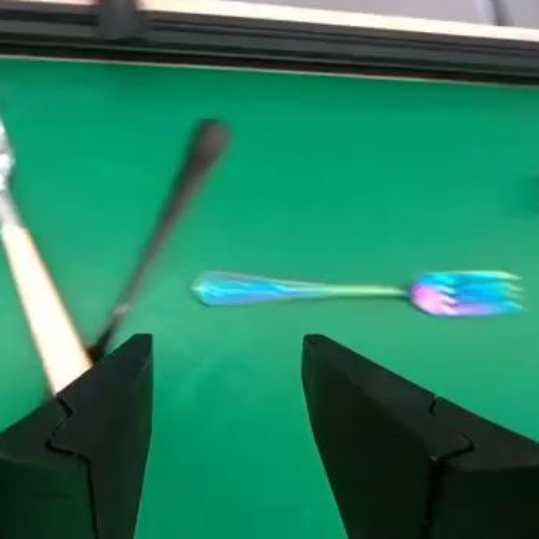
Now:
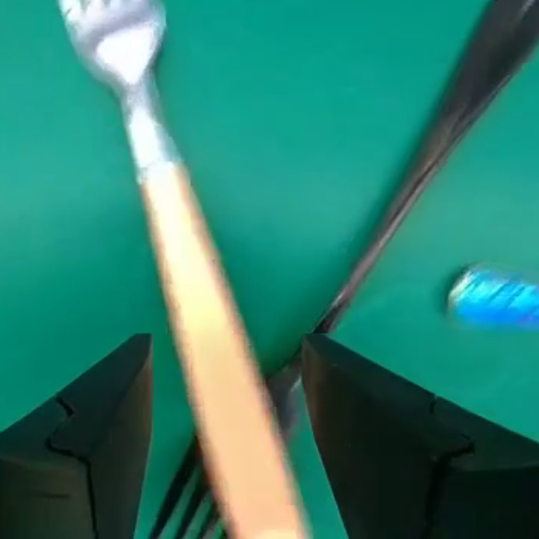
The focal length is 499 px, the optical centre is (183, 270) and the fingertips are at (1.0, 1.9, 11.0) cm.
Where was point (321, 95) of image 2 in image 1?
[107, 188]
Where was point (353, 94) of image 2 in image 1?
[126, 185]
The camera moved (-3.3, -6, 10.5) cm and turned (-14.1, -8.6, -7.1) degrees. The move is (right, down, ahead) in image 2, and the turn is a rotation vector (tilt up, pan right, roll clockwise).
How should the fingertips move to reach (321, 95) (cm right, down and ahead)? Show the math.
In image 1: (107, 188)
Lens distortion: small
Corrected for the turn = (107, 188) rotated by (14.1, 8.6, 7.1) degrees = (199, 51)
Disparity in x = 199 − 321 = -122 px
Pixels from centre = 199 − 183 = 16 px
Depth = (focal length × move right − pixels from centre × move ahead) ÷ disparity = (499 × (-3.3) − 16 × 10.5) ÷ (-122) = (-1646.7 − 168) ÷ (-122) = -1814.7 ÷ (-122) = 14.9 cm
Right of the camera = (x − centre x) × depth ÷ focal length = (321 − 183) × 14.9 ÷ 499 = 4.1 cm
Down from the camera = (y − centre y) × depth ÷ focal length = (95 − 270) × 14.9 ÷ 499 = -5.2 cm
From the fingertips = (right, down, depth) − fingertips = (4.1, -5.2, 14.9) − (1.0, 1.9, 11.0) = (3.1, -7.1, 3.9) cm
Would closing now pinch that exact spot? no
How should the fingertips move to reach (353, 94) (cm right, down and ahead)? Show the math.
In image 1: (126, 185)
Lens distortion: small
Corrected for the turn = (126, 185) rotated by (14.1, 8.6, 7.1) degrees = (220, 49)
Disparity in x = 220 − 353 = -133 px
Pixels from centre = 220 − 183 = 37 px
Depth = (focal length × move right − pixels from centre × move ahead) ÷ disparity = (499 × (-3.3) − 37 × 10.5) ÷ (-133) = (-1646.7 − 388.5) ÷ (-133) = -2035.2 ÷ (-133) = 15.3 cm
Right of the camera = (x − centre x) × depth ÷ focal length = (353 − 183) × 15.3 ÷ 499 = 5.2 cm
Down from the camera = (y − centre y) × depth ÷ focal length = (94 − 270) × 15.3 ÷ 499 = -5.4 cm
From the fingertips = (right, down, depth) − fingertips = (5.2, -5.4, 15.3) − (1.0, 1.9, 11.0) = (4.2, -7.3, 4.3) cm
Would closing now pinch that exact spot? no
